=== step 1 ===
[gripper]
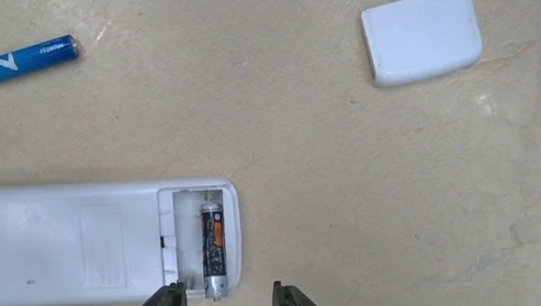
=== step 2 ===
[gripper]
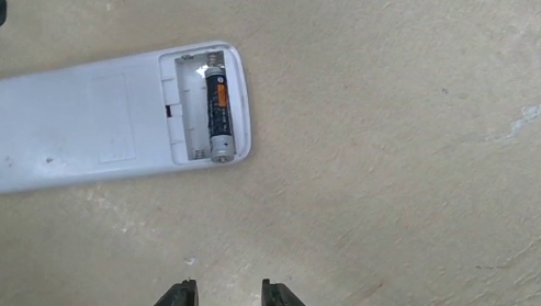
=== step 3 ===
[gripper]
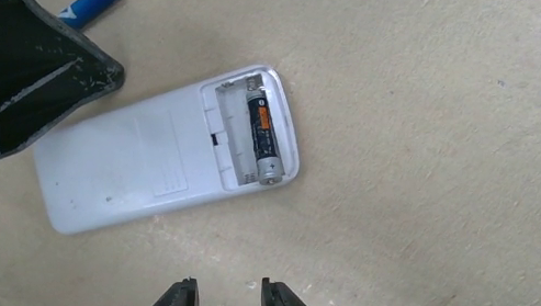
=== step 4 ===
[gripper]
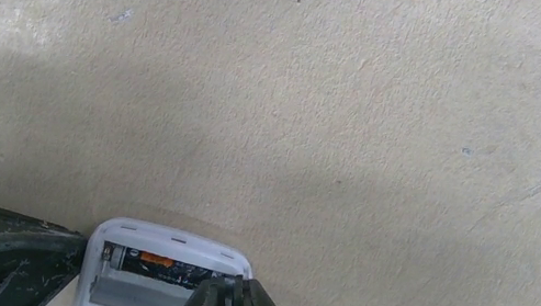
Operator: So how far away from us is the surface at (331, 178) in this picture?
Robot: Approximately 6.2 inches.
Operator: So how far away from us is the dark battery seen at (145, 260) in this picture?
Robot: Roughly 5.7 inches.
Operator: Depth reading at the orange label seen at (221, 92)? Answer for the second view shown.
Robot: That's 8.1 inches.
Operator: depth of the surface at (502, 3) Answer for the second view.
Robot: 8.3 inches or so.
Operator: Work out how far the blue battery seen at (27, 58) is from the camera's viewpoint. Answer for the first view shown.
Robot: It's 7.9 inches away.
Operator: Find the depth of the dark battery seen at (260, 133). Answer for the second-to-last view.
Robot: Close to 8.1 inches.
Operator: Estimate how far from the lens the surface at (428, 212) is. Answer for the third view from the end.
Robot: About 8.5 inches.
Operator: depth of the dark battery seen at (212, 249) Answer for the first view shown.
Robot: Somewhere near 8.0 inches.
